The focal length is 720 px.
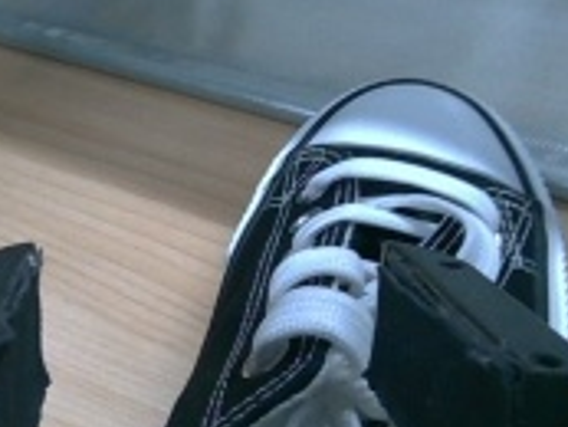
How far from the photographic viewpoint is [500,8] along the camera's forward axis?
1.166 feet

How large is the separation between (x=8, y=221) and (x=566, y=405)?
23.2 centimetres

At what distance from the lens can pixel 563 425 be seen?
0.242 ft

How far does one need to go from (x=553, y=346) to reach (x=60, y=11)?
1.159ft

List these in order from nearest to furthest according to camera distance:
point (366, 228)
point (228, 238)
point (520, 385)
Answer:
point (520, 385) → point (366, 228) → point (228, 238)

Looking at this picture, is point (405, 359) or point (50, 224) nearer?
point (405, 359)

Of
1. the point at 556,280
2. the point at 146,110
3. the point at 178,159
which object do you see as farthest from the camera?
the point at 146,110

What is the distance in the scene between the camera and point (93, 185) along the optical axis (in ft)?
0.906

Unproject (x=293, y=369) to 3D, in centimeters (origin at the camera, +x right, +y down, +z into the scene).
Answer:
(0.1, 2.7, 12.6)

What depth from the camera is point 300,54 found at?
1.100 ft

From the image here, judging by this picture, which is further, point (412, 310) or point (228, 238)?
point (228, 238)

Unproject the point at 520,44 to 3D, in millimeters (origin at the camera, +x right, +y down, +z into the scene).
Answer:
(98, -71, 333)

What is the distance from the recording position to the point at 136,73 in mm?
327

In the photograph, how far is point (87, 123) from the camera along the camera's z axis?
12.04 inches

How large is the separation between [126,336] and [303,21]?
19.5 cm

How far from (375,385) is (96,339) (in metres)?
0.144

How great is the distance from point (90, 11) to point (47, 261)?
17.9 centimetres

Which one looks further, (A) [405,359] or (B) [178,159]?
(B) [178,159]

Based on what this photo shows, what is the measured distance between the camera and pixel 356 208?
7.04 inches

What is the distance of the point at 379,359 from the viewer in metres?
0.098

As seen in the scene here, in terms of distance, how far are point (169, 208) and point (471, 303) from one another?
0.190 m

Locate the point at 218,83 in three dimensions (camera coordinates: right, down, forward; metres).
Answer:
(-0.030, -0.056, 0.314)

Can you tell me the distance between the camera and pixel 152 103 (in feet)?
1.032
